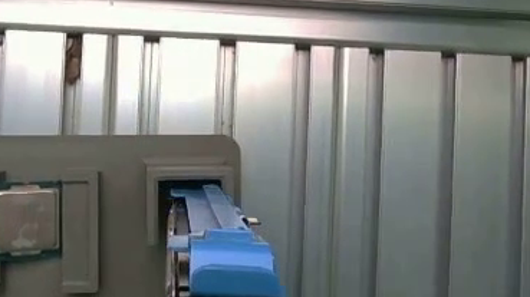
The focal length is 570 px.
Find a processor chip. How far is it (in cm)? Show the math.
Position in the image: (23, 210)
Edge pixels: (24, 185), (24, 256)
Size in the image = 256 - 185 = 71 px
Physical size ≈ 3.4 cm
Depth = focal length * physical size / size in the image = 570 * 3.4 / 71 = 27.3 cm
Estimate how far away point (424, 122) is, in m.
0.304
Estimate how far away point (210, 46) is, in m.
0.300
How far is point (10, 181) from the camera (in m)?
0.278
